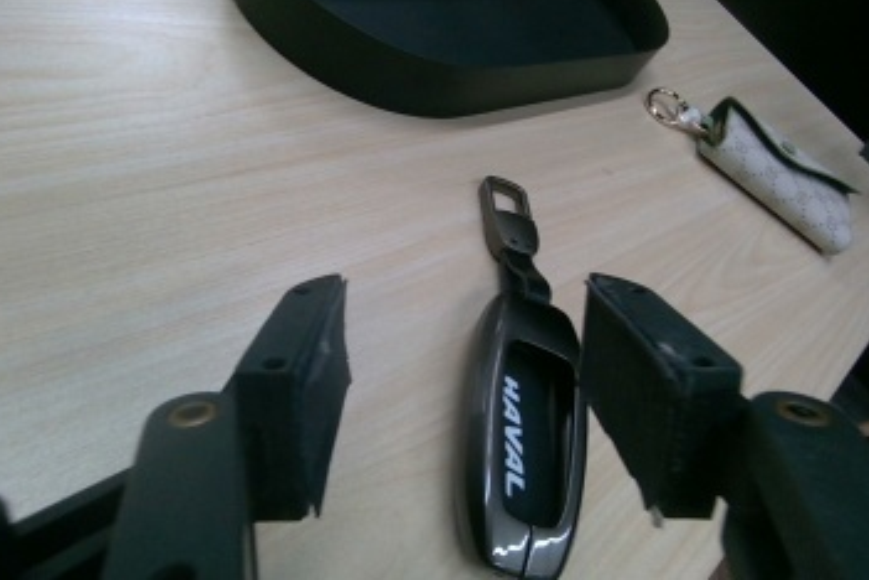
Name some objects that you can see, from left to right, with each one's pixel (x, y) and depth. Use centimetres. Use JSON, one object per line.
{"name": "black car key fob", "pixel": [521, 477], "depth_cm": 15.1}
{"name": "beige keychain pouch", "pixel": [786, 179], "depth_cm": 32.2}

